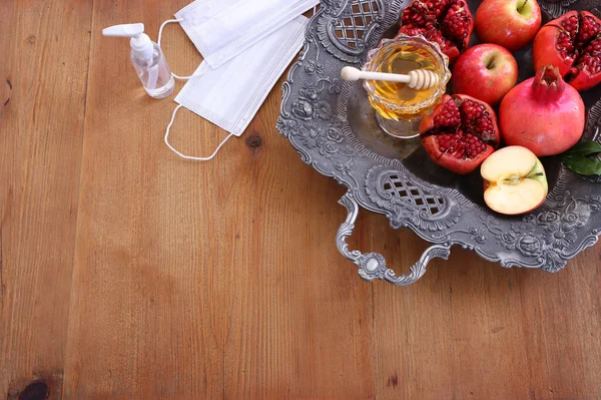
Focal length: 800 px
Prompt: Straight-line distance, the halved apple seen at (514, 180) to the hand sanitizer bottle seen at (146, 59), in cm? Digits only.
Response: 46.5

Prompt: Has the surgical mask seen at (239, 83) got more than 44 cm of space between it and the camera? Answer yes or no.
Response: yes

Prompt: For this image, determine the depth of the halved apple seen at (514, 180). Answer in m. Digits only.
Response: 0.921

